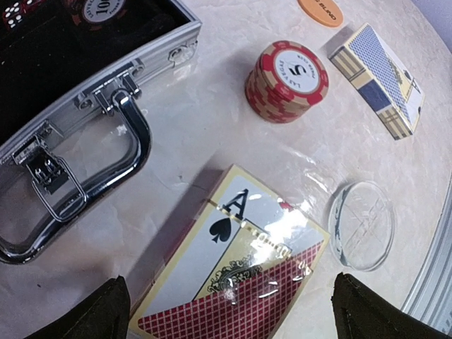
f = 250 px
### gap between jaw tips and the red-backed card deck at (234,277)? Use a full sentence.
Distance from the claw tips to the red-backed card deck is estimated at 1.1 centimeters.

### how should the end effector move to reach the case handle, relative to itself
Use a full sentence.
Along the gripper's own axes, the case handle is offset from the fingertips by 6.0 centimeters to the left, 3.4 centimeters up and 2.9 centimeters forward.

